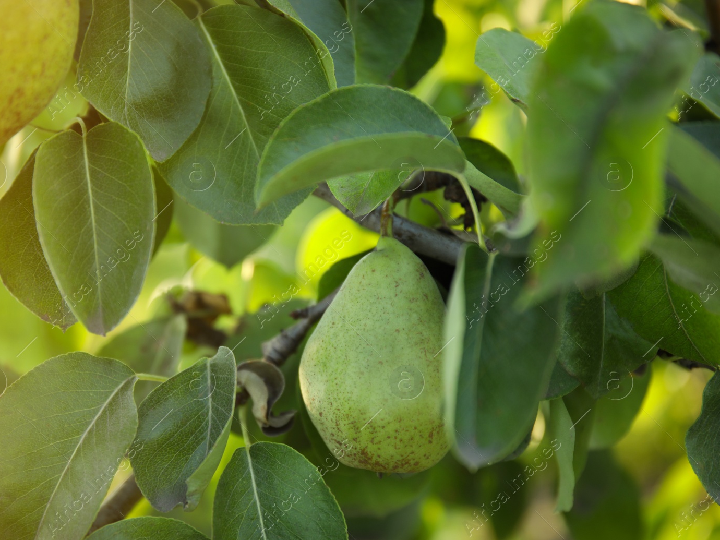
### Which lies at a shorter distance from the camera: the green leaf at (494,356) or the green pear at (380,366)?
The green leaf.

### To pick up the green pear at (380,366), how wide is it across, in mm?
Maybe 55mm.

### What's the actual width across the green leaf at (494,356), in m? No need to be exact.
My estimate is 0.04m.

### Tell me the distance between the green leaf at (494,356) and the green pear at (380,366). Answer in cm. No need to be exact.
That's roughly 7cm.

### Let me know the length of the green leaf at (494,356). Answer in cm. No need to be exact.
Maybe 6cm.

